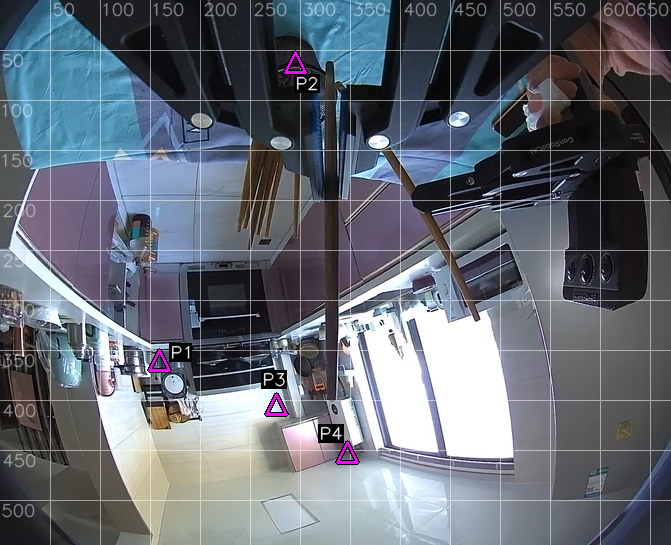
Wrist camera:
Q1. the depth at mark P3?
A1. 2.44 metres.

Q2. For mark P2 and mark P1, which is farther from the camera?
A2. Mark P1.

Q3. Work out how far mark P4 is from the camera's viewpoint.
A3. 2.25 metres.

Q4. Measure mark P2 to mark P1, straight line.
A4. 2.47 metres.

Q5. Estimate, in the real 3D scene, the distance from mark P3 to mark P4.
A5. 0.98 metres.

